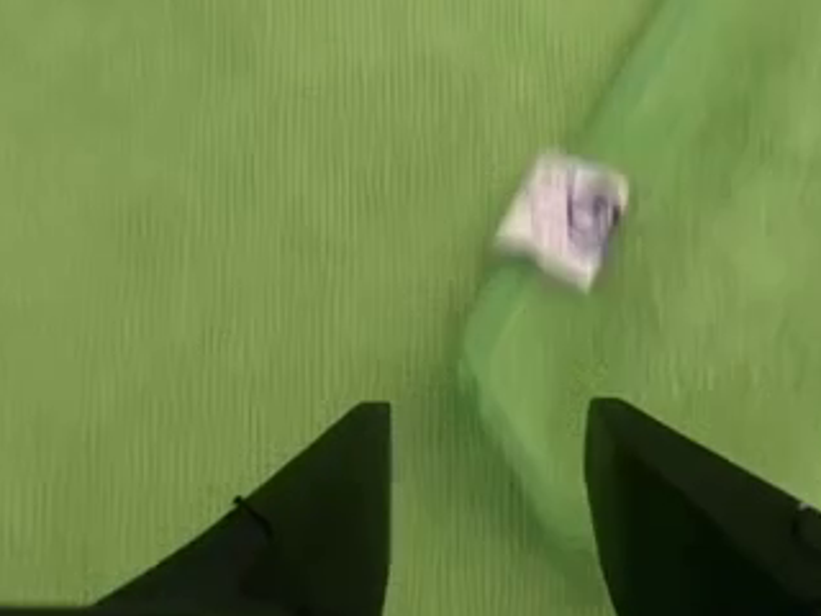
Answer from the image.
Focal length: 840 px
Input: If the small white tag at [570, 201] were knocked straight sideways toward the closer of the photo's left and right edges, which edge would it head for, left or right?
Output: Right
Input: Which of the image's two halves, left or right, should you print if you want the small white tag at [570, 201] in the print?
Output: Right
